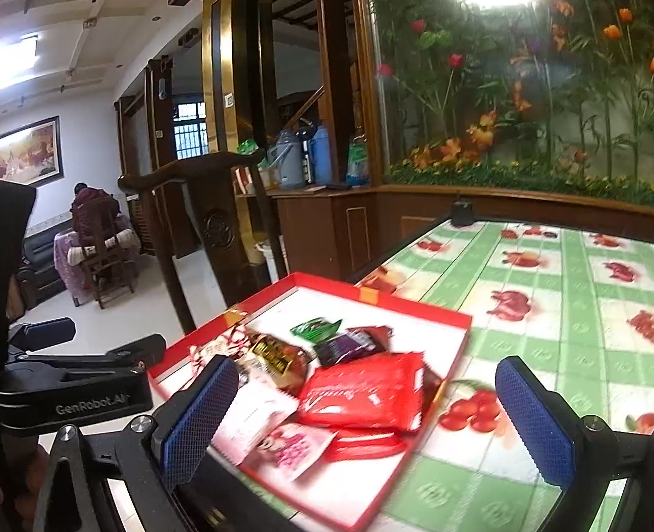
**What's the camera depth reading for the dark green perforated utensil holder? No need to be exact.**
I don't see the dark green perforated utensil holder anywhere in the frame.

